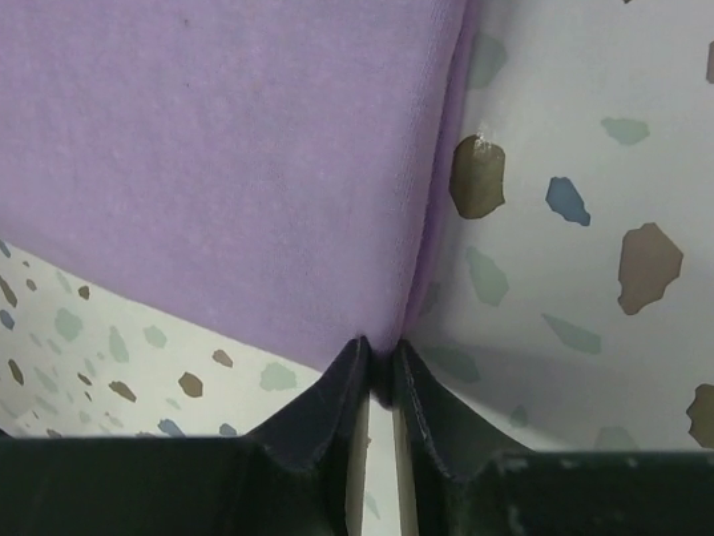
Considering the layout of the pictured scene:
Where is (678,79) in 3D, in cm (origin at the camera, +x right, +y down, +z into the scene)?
(5.7, -3.3, 9.0)

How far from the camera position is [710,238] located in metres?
0.097

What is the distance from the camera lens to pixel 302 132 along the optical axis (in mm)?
133

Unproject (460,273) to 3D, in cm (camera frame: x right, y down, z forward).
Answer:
(2.6, 0.1, 12.9)

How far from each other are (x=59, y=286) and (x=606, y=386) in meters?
0.229

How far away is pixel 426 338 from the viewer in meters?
0.143

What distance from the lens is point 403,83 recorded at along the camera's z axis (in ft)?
0.369

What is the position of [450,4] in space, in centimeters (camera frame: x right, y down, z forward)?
(1.8, -5.1, 10.1)

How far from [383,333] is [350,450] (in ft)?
0.170

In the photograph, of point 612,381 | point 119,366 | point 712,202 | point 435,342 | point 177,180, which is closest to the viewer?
point 712,202

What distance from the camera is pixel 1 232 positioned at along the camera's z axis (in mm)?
237

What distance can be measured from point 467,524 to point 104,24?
163mm

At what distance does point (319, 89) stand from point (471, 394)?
8.9 centimetres

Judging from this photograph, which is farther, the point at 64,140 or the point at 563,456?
the point at 64,140

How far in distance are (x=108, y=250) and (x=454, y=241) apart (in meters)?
0.136

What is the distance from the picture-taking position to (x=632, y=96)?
0.094 meters

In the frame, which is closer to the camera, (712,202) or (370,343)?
(712,202)

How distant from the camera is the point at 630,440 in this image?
12.3 cm

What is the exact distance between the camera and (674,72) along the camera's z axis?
0.090m

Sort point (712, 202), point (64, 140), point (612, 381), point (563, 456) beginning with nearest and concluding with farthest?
point (563, 456), point (712, 202), point (612, 381), point (64, 140)

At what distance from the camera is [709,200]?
94 mm

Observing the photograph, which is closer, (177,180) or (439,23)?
(439,23)

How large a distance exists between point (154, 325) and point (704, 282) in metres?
0.189
